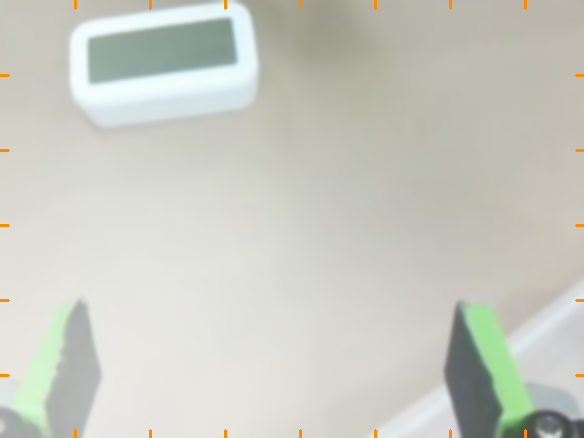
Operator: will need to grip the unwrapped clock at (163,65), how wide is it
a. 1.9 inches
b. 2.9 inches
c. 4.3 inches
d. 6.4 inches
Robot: b. 2.9 inches
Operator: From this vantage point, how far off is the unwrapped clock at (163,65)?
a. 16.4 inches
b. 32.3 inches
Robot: a. 16.4 inches
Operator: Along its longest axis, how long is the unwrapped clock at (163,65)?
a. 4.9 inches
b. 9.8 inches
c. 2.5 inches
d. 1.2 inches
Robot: a. 4.9 inches
